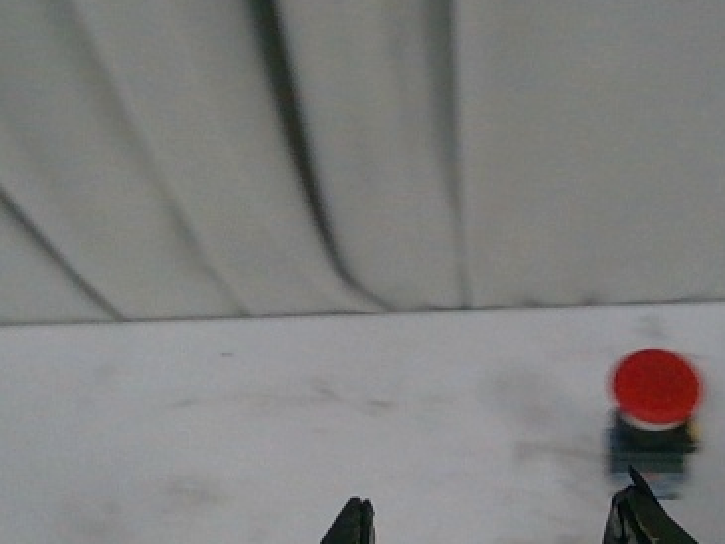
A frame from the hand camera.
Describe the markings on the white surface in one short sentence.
It has faint greyish smudges and scuffs.
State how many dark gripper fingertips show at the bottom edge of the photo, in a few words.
Two fingertips
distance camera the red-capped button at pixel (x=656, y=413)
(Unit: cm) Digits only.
32
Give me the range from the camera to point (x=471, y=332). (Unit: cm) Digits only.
46
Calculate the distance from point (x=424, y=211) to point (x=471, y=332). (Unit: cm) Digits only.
11
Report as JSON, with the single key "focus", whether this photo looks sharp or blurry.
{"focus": "blurry"}
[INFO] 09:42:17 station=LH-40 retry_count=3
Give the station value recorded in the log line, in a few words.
LH-40
